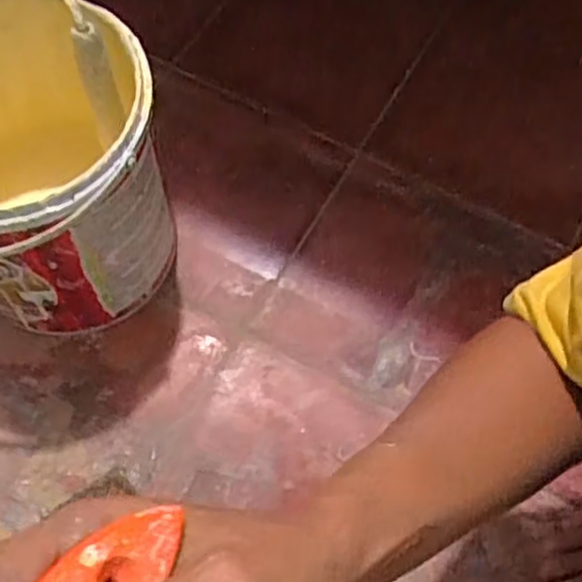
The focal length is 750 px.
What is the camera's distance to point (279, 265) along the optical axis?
2.013ft

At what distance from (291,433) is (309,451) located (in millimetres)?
19

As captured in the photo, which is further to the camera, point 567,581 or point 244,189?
point 244,189

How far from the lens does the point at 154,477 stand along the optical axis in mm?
539

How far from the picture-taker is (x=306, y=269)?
610mm

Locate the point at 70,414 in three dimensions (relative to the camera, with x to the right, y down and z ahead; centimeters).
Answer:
(-16.8, 9.4, 55.9)

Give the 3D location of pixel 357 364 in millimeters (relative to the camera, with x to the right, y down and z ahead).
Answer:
(51, 57, 580)

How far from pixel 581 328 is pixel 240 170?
38.3cm

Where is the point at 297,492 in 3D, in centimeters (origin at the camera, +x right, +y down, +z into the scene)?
(0.5, 14.7, 54.1)

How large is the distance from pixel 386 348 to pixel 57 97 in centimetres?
33.4

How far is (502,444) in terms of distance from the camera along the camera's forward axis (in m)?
0.317

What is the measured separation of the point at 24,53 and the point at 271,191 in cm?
22.4

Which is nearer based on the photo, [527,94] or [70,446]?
[70,446]

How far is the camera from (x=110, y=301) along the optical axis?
21.98 inches

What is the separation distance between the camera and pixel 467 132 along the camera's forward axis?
0.709 metres

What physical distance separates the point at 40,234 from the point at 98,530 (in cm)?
28.3

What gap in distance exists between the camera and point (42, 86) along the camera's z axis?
59.0 cm

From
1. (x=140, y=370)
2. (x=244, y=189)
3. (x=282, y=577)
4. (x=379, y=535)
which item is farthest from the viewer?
(x=244, y=189)

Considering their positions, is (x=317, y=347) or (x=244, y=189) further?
(x=244, y=189)

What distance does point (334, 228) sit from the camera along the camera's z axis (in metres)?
0.617

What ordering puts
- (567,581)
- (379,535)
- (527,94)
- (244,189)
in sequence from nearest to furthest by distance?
(379,535) < (567,581) < (244,189) < (527,94)

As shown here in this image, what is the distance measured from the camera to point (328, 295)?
60.2cm
